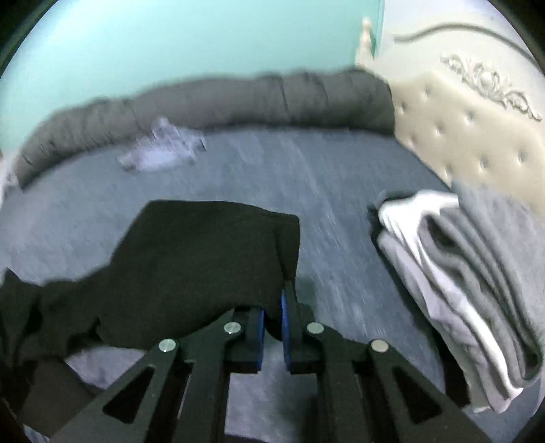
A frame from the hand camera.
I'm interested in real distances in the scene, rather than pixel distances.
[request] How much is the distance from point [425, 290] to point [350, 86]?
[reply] Approximately 66.8 cm.
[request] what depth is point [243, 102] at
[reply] Approximately 57.8 cm.
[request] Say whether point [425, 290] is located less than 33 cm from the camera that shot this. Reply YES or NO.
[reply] YES.
